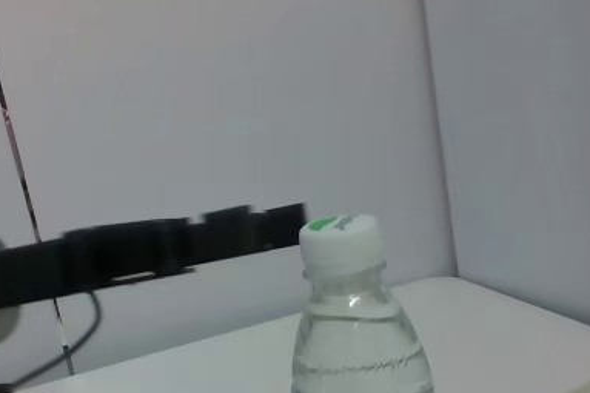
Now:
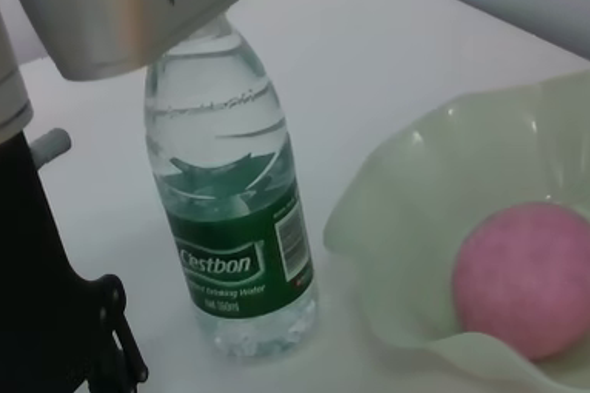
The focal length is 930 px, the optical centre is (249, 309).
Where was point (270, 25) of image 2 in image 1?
hidden
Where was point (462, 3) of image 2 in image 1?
[567, 317]
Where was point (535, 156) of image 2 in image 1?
out of view
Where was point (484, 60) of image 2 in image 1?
out of view
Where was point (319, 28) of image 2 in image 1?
[425, 334]
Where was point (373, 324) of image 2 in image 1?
out of view
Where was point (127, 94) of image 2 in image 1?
[237, 385]
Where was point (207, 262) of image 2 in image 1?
out of view
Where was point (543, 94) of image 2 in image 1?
out of view
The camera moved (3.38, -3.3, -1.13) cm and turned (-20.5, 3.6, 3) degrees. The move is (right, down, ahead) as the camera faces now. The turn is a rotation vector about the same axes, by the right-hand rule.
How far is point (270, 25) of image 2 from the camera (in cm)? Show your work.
In image 1: hidden, so can't triangulate
Depth by eye ≈ 74.8 cm
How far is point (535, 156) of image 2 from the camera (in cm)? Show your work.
In image 1: out of view, so can't triangulate
Depth by eye ≈ 46.8 cm
